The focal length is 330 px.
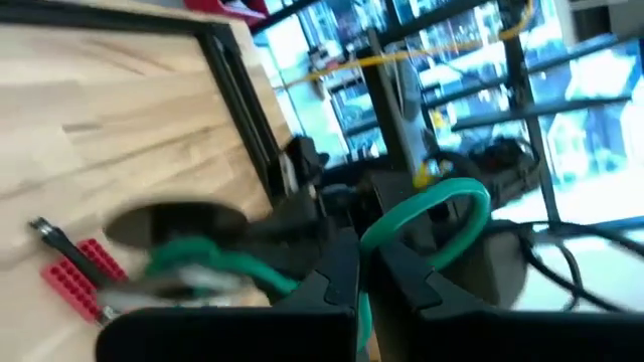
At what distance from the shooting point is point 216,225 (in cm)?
17.4

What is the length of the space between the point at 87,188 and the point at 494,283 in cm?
37.2

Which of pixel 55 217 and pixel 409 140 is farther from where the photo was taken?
pixel 409 140

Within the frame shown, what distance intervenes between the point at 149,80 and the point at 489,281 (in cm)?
44.6

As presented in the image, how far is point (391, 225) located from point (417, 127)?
1009 millimetres

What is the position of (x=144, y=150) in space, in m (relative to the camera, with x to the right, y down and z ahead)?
(-0.219, -0.041, 0.392)

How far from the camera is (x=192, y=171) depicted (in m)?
0.453

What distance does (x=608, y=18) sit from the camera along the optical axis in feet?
7.639

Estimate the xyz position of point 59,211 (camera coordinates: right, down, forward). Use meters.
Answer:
(-0.245, 0.025, 0.297)

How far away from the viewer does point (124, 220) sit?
15.2cm

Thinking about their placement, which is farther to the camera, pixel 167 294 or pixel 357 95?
pixel 357 95

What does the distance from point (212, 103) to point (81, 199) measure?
0.262 meters

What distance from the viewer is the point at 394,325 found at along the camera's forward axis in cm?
6.7

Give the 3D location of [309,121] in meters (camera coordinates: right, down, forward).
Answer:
(-0.131, -0.533, 2.752)

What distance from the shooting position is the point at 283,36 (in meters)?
2.728

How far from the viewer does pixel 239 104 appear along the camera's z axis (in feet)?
1.853

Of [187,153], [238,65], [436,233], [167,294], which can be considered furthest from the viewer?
[238,65]

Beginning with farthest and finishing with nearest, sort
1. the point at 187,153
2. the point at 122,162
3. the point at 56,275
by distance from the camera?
1. the point at 187,153
2. the point at 122,162
3. the point at 56,275

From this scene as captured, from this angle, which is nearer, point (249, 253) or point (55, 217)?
point (249, 253)

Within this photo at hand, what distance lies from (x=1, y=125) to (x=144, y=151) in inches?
5.12

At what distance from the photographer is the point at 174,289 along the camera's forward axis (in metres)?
0.148

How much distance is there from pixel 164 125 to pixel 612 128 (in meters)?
3.719

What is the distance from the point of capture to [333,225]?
22.9 cm
